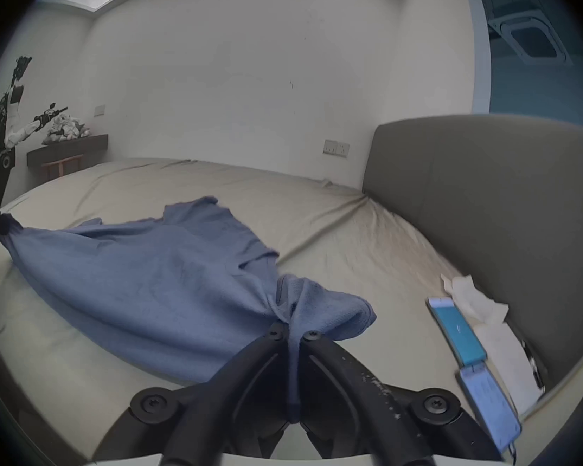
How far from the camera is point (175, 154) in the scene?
1291 mm

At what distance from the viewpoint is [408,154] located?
77.5cm

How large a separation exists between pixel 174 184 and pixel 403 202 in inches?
39.36

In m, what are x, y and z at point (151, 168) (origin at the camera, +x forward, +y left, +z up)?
(0.976, 0.845, 0.390)

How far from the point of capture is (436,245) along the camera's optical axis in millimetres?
563

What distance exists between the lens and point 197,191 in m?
0.693

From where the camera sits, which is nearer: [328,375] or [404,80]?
[328,375]

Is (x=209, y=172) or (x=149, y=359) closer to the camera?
(x=149, y=359)

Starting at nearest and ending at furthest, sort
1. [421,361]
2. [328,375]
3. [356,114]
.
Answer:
[328,375], [421,361], [356,114]

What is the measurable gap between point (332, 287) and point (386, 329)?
0.383ft

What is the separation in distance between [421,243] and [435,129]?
17.92 inches

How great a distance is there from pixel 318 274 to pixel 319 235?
169 millimetres

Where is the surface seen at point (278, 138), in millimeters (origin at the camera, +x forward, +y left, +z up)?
(1270, 94, 643)

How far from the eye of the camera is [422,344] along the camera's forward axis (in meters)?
0.225

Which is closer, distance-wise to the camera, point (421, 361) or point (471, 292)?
point (421, 361)

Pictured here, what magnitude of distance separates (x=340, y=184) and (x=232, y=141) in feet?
2.758

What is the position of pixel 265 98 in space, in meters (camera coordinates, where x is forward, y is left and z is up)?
(1.148, 0.182, 0.907)

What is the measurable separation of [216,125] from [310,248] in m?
1.249

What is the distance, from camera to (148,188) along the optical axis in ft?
2.102

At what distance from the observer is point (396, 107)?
1.134 meters

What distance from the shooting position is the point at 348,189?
1.248 meters

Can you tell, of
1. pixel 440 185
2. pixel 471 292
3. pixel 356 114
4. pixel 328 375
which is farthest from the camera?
pixel 356 114

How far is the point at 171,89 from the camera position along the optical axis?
42.10 inches
